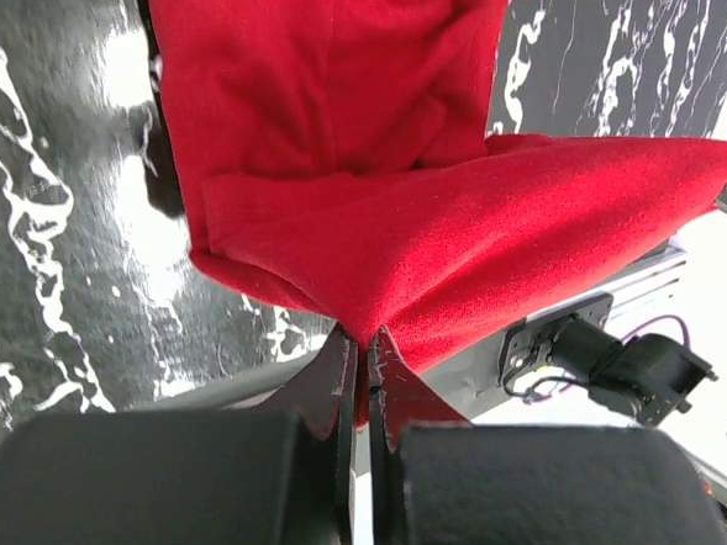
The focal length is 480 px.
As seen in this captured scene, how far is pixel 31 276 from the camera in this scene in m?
0.239

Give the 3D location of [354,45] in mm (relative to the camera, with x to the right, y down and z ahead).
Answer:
(-5, -130, 273)

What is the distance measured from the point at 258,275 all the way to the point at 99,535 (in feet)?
0.600

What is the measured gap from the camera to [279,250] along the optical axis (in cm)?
17.7

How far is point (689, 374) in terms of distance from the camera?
459mm

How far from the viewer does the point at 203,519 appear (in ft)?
0.100

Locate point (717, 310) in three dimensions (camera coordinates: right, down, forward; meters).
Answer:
(0.532, 0.056, 0.707)

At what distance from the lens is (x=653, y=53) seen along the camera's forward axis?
0.457m

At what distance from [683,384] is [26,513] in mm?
546

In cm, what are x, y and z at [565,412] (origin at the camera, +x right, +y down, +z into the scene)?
(29.0, 20.1, 68.3)

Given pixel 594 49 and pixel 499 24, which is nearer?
pixel 499 24

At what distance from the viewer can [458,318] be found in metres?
0.161

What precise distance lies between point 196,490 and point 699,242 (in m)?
0.844

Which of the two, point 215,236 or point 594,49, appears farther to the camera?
point 594,49

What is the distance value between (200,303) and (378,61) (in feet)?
0.600

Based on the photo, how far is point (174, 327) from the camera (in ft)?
0.967

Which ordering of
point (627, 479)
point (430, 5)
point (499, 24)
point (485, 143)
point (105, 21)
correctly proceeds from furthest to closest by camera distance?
point (485, 143) → point (499, 24) → point (430, 5) → point (105, 21) → point (627, 479)

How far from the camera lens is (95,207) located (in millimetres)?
243

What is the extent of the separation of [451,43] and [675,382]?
0.385 metres

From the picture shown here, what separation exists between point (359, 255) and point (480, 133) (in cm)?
22.4

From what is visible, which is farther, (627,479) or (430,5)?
(430,5)

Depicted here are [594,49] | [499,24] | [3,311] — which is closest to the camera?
[3,311]

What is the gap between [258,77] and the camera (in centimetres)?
24.4
